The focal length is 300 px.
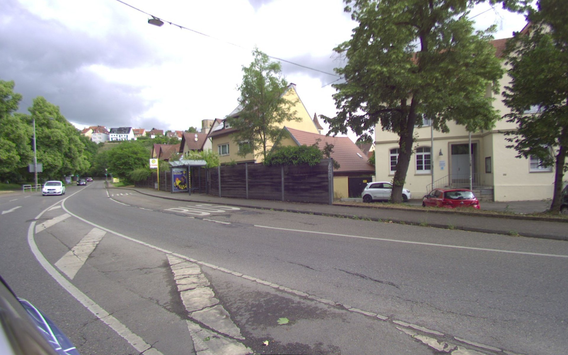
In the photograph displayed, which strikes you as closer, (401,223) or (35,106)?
(401,223)

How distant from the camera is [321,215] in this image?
11099 millimetres

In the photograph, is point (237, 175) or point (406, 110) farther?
point (237, 175)

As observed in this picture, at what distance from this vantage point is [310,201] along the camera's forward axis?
46.2 feet

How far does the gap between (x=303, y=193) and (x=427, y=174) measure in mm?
13881

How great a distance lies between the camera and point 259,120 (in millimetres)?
17282

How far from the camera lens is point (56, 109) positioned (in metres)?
58.1

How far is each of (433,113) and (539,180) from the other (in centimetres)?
1057

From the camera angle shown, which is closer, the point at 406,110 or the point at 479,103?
the point at 479,103

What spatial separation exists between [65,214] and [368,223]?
44.3 feet

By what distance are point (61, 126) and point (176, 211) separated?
50.9 metres

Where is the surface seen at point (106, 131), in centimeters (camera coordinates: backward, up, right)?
(-3533, 529, -2076)

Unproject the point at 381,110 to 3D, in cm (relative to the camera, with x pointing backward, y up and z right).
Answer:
(-1472, 319, 509)

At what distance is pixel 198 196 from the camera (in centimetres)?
2170

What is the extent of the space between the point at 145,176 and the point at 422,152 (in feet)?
110

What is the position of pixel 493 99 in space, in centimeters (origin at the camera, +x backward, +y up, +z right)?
(-1231, 313, 893)

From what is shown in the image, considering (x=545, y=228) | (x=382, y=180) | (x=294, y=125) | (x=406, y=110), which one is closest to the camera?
(x=545, y=228)

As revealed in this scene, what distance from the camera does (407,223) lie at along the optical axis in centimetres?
881

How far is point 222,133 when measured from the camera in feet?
120

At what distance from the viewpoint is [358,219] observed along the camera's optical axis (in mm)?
9882

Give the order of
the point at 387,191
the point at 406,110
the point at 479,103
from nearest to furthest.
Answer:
1. the point at 479,103
2. the point at 406,110
3. the point at 387,191

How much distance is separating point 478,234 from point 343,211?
15.3 feet

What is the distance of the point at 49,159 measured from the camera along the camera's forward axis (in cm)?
4770
